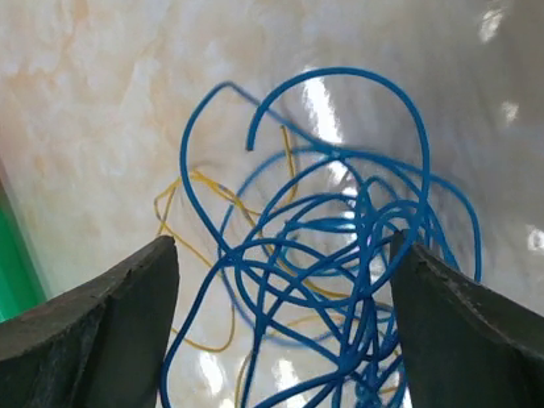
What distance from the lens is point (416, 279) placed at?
11.9 cm

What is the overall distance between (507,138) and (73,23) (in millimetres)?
202

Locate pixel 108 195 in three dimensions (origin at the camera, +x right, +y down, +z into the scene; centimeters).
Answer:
(-8.7, -0.5, 27.9)

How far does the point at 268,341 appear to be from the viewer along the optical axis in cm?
24.7

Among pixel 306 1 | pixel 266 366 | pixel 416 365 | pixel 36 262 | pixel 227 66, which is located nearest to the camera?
pixel 416 365

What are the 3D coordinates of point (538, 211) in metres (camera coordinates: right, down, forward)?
(0.080, 0.002, 0.151)

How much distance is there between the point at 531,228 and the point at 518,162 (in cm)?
2.1

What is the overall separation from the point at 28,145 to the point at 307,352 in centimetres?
20.4

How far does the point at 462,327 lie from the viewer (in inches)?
3.46

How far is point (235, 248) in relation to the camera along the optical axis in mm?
235

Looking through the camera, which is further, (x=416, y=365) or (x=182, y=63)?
(x=182, y=63)

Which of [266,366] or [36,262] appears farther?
[36,262]

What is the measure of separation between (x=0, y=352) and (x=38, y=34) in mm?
234

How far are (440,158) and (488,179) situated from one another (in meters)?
0.016

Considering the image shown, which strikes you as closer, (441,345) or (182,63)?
(441,345)

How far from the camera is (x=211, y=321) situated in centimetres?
26.7

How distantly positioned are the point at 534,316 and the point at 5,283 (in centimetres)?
33.3

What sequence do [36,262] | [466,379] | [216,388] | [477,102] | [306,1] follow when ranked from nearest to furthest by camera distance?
1. [466,379]
2. [477,102]
3. [306,1]
4. [216,388]
5. [36,262]

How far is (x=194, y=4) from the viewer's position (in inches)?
7.80

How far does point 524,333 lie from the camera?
0.080 meters

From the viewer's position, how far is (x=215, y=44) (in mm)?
199

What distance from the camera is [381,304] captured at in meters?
0.200

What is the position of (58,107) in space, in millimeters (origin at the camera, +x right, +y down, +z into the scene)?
(-113, -52, 276)
